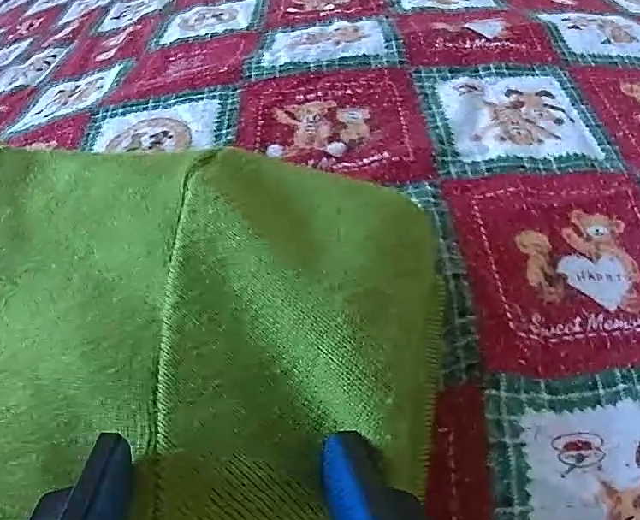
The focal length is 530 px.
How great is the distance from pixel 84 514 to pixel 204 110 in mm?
230

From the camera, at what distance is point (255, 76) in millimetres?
285

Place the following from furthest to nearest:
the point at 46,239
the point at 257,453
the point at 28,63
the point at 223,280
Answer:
1. the point at 28,63
2. the point at 46,239
3. the point at 223,280
4. the point at 257,453

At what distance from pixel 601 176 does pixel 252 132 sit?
0.161 meters

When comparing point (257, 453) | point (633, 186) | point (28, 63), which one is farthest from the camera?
point (28, 63)

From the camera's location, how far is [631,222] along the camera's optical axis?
0.587 ft

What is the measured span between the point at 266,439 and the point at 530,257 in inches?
4.48

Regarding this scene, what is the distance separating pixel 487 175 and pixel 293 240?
10.2 centimetres

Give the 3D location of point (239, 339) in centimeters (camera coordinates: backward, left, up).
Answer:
(-12.6, 2.0, -1.9)

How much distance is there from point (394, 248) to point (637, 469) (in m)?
0.094

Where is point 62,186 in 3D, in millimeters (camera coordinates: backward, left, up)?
(-180, 95, 30)

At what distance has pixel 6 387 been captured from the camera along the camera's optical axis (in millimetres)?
125

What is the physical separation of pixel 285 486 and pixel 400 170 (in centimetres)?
14.4

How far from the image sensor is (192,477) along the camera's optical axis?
10.3cm

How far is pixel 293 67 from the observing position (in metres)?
0.284

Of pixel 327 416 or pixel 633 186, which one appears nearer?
pixel 327 416

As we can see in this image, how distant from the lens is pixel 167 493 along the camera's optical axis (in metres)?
0.100

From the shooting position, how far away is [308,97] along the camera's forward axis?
26.2cm

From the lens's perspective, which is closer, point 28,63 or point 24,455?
point 24,455

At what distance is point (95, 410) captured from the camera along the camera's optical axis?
4.61 inches

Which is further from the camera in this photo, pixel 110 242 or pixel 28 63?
pixel 28 63

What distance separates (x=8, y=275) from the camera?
6.14 inches

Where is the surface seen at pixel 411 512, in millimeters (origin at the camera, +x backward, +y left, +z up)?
(-84, -18, -43)
